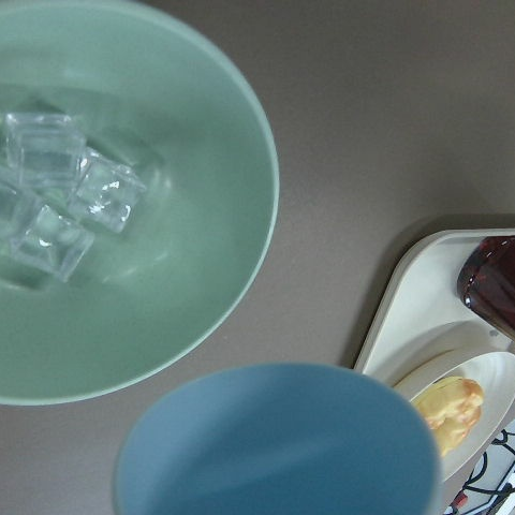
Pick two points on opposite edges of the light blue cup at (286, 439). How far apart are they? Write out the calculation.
Actual size ~ 11.2 cm
Edges: (128, 439), (431, 439)
Size in the image = 431 - 128 = 303 px
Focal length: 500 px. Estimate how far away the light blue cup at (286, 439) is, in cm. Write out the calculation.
Depth = focal length * actual size / size in the image = 500 * 11.2 / 303 = 18.5 cm
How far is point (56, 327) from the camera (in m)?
0.211
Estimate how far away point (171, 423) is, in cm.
17.3
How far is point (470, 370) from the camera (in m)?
0.446
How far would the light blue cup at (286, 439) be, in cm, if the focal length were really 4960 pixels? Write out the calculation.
Depth = focal length * actual size / size in the image = 4960 * 11.2 / 303 = 183.3 cm
